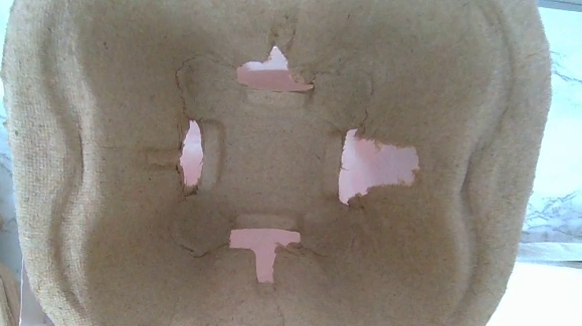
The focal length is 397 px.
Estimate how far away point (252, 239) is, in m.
0.120
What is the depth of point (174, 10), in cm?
8.6
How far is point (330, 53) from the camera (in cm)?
9.7
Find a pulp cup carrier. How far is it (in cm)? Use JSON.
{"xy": [271, 177], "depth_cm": 11.9}
